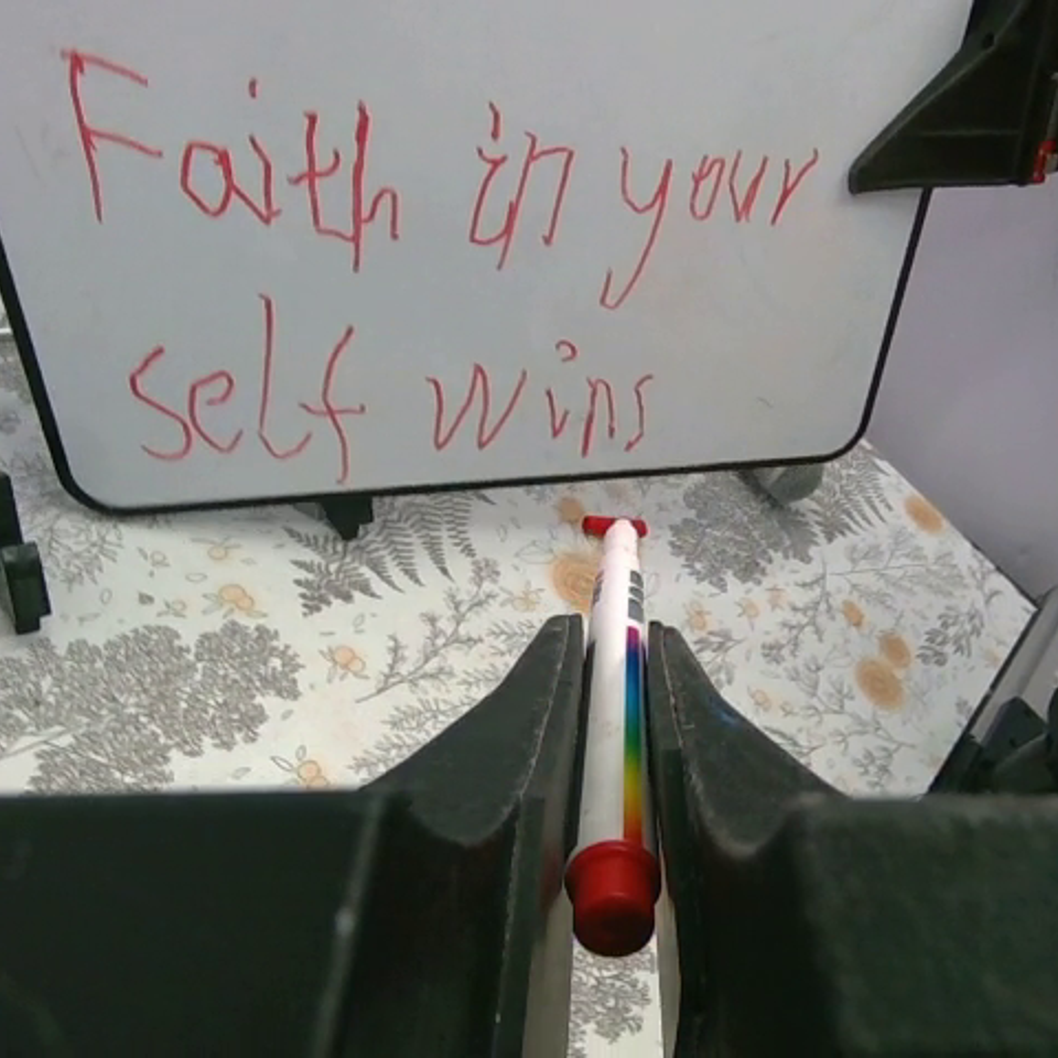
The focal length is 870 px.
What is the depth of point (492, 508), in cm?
52.1
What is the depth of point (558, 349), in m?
0.43
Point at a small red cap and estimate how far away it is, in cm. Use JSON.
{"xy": [613, 876], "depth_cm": 8.8}
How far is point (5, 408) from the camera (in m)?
0.41
